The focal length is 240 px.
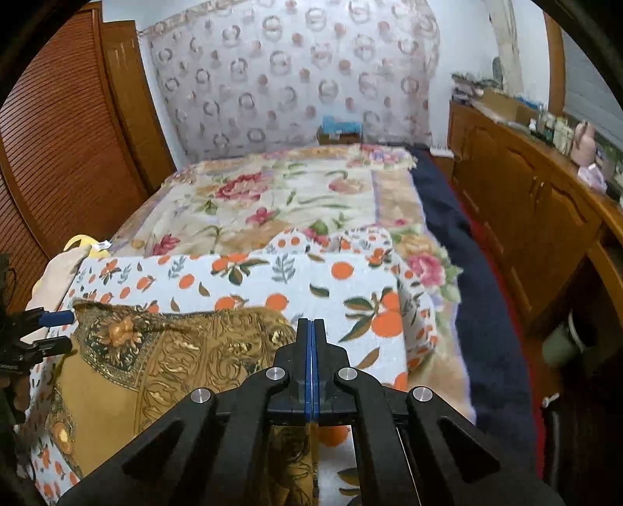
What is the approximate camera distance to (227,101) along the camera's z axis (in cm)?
150.8

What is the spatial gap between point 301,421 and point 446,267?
0.640 metres

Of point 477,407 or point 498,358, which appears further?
point 498,358

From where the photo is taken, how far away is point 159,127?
149.5 centimetres

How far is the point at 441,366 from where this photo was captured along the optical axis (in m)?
0.416

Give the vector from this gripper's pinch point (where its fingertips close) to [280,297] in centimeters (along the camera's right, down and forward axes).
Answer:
(-3.7, 0.1, 13.6)

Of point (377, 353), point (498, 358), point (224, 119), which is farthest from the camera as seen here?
point (224, 119)

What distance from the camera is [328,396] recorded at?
0.074m

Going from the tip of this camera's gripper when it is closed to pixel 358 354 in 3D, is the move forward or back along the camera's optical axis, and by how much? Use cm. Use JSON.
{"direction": "forward", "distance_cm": 8.8}

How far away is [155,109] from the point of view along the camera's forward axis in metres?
1.402

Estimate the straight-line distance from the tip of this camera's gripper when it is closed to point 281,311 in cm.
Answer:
12.6

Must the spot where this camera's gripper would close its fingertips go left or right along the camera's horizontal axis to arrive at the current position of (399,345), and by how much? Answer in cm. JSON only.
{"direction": "right", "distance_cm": 8.6}

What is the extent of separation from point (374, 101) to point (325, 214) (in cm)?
127.5

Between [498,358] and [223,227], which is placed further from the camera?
[223,227]

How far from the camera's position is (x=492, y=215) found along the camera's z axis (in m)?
1.083

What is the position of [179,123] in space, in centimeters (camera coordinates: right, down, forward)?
(-117.7, -124.5, 162.2)

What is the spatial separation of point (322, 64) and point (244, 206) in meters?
1.297

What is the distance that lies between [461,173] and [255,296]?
1766mm

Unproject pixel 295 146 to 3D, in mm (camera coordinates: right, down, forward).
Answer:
(-139, -965, 1806)

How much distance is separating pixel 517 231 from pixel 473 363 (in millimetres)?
871

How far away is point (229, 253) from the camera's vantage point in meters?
0.724

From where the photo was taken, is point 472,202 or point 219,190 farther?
point 472,202

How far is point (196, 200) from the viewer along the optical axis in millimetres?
1017

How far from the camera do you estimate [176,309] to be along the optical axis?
0.267m

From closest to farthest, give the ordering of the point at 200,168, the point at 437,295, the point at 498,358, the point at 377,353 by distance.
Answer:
the point at 377,353 → the point at 498,358 → the point at 437,295 → the point at 200,168

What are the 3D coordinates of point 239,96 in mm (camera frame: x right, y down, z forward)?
(-571, -1307, 1487)

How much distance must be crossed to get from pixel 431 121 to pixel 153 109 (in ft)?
7.378
